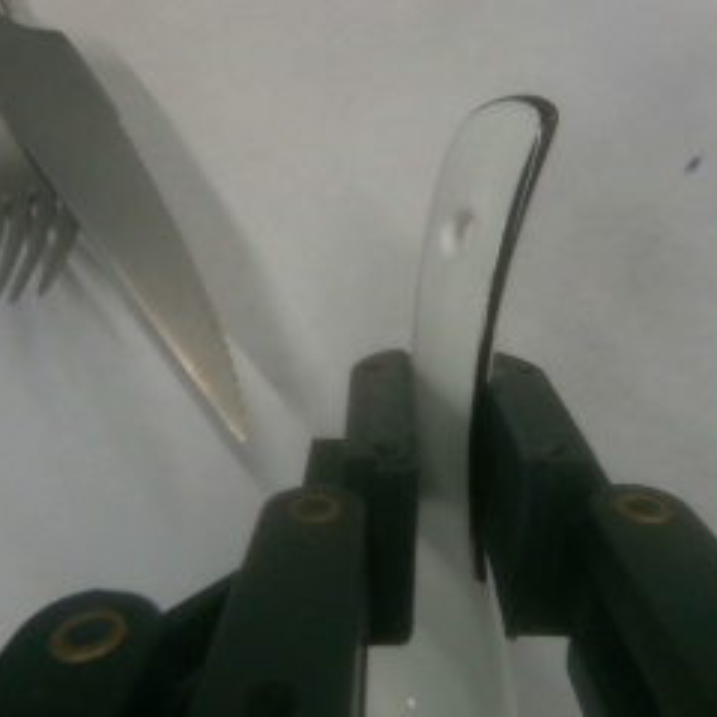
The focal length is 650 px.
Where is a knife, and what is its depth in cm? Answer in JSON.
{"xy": [22, 61], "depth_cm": 13.8}
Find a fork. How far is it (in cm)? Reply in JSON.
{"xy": [28, 216], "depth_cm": 14.2}
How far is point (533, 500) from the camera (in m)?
0.067
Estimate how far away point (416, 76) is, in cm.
14.7
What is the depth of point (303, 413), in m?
0.139
